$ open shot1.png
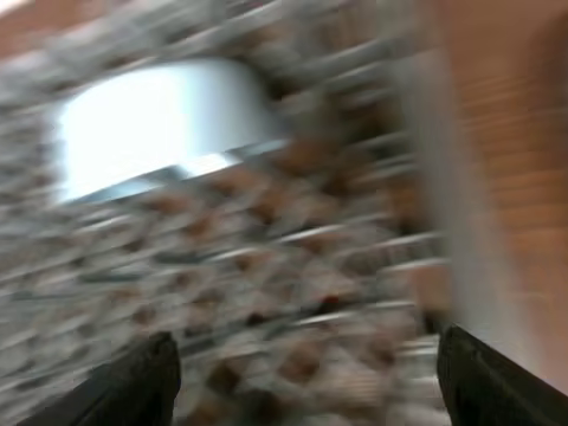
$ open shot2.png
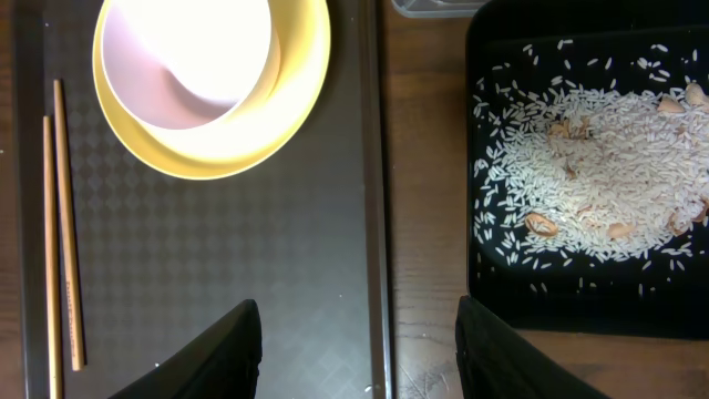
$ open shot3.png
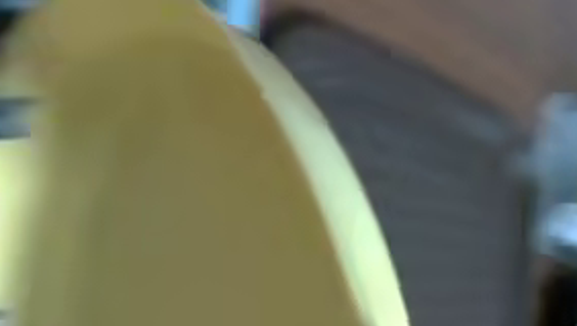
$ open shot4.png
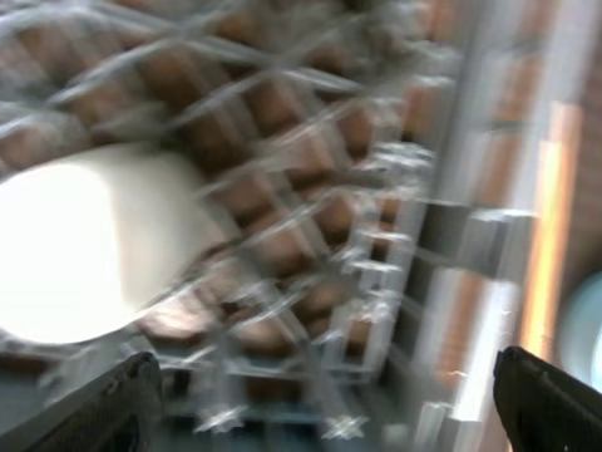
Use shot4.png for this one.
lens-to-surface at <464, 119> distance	0.214 m
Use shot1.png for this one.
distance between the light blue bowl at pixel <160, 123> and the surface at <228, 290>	0.123 m
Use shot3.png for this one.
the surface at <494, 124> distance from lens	0.486 m
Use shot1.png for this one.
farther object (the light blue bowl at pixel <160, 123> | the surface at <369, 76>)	the surface at <369, 76>
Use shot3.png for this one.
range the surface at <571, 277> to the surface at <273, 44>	0.392 m
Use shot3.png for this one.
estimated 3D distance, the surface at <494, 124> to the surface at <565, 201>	0.122 m
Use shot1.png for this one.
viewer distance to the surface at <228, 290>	0.273 m
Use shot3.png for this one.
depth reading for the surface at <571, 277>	0.578 m
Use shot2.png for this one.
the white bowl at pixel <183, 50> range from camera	0.275 m
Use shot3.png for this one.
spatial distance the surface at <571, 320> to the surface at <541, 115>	0.193 m
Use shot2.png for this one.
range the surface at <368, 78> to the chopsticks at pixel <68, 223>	0.271 m
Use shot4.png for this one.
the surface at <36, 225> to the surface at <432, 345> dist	0.180 m
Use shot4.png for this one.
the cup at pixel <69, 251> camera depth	0.129 m
